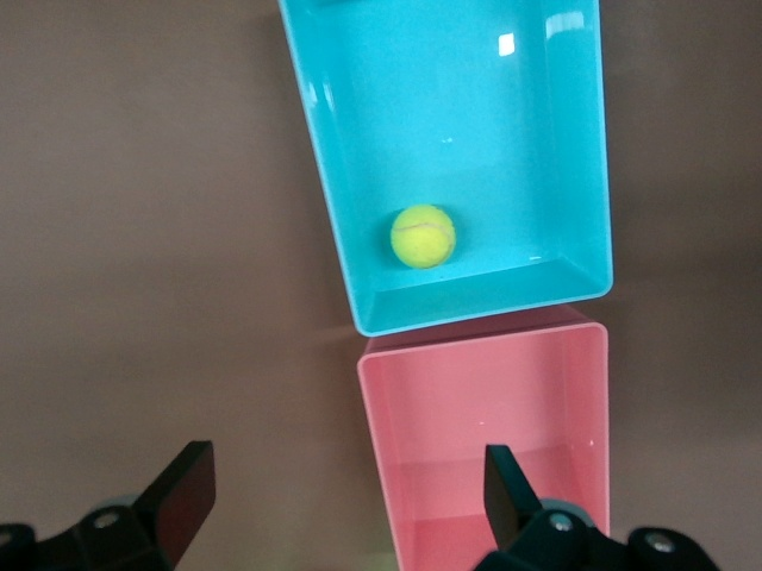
Along the camera's viewing axis, the blue bin seen at (461, 106) is 468 mm out.
The pink bin seen at (514, 380) is at a depth of 566 mm.
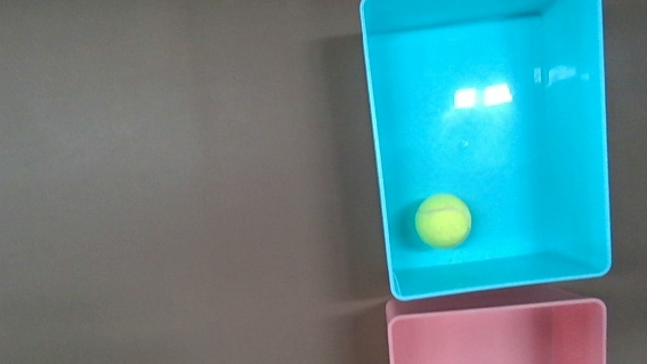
Along the camera's viewing axis, the pink bin seen at (516, 355) is 599 mm out.
The blue bin seen at (485, 64) is at a depth of 546 mm.
